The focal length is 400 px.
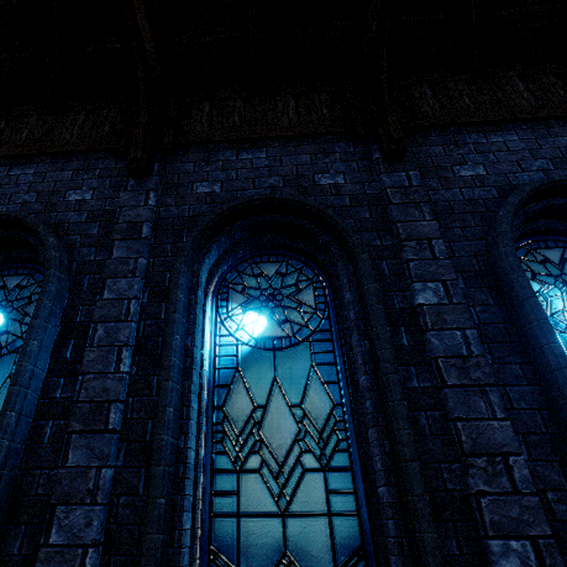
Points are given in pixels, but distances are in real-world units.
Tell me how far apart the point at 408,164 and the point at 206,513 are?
4.05 meters

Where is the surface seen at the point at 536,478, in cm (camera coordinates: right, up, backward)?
(175, -135, -306)

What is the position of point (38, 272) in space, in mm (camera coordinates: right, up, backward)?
(-2891, 134, -4369)

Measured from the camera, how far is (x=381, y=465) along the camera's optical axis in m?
3.02

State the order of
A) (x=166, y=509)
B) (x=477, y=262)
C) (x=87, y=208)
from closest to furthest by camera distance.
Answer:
(x=166, y=509) → (x=477, y=262) → (x=87, y=208)

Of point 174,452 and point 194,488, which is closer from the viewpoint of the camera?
point 174,452

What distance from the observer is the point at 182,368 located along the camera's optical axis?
332cm

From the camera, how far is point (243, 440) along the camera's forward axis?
3.49 meters

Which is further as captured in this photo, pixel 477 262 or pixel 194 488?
pixel 477 262

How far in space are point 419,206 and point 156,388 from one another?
3.18 meters

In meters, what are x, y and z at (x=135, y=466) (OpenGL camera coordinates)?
(-1.15, -1.40, -2.99)

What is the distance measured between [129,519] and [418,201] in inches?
154

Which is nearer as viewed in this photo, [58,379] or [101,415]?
[101,415]

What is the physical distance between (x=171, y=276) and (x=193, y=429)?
1.50 m

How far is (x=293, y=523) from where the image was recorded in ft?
10.5

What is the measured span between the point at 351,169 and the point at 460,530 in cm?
352

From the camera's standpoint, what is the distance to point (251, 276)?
438cm

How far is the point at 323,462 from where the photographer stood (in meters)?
3.42

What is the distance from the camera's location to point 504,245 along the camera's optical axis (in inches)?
150

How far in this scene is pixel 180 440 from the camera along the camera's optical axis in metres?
3.04

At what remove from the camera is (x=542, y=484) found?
3040mm

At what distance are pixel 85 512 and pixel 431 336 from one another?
3.01 metres

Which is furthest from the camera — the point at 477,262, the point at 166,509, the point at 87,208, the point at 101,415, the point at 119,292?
the point at 87,208
